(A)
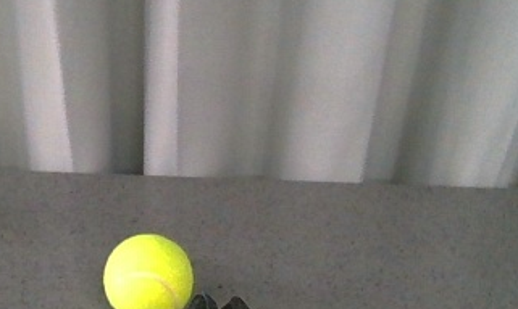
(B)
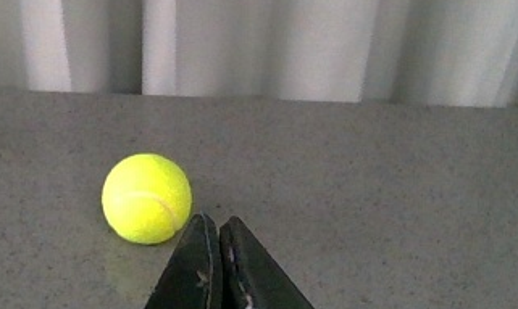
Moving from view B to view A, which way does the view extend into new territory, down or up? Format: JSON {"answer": "up"}
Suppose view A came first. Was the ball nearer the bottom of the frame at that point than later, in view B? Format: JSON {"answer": "yes"}
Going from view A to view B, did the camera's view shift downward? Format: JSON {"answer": "yes"}
